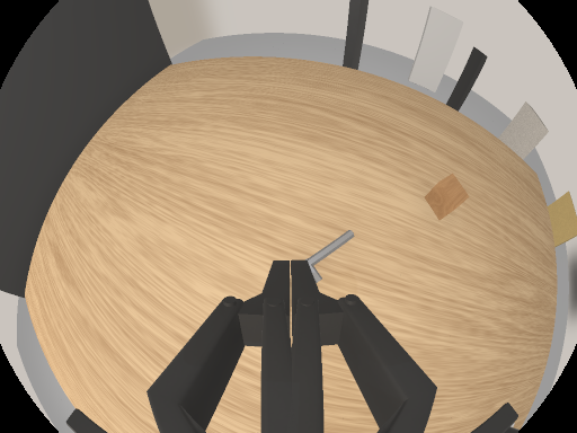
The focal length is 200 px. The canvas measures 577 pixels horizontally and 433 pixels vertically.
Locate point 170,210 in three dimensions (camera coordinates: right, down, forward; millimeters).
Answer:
(-154, -8, 225)

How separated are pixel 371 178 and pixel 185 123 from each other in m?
0.328

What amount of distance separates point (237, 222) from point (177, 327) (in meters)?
0.139

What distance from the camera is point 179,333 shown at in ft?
0.535

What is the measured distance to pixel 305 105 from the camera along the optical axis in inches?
11.69

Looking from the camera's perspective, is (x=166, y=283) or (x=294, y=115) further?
(x=294, y=115)

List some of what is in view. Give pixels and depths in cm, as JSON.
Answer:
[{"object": "hex key", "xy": [327, 253], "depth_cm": 18.7}, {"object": "block", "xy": [446, 196], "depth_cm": 17.8}]

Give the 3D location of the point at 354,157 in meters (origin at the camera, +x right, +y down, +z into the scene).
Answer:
(0.088, -0.079, 0.245)

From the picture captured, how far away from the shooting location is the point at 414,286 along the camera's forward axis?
0.568 ft

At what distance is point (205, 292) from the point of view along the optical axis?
182mm

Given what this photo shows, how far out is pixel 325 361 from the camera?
0.150 metres

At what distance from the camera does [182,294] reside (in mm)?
181

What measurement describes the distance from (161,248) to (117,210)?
0.132 m

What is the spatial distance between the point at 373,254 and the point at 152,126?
45.3 centimetres

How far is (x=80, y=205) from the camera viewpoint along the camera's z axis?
24.5 cm

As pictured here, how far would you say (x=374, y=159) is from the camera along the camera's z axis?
0.243 m

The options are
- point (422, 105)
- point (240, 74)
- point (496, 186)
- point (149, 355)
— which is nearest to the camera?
point (149, 355)

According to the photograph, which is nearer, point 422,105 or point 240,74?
point 422,105
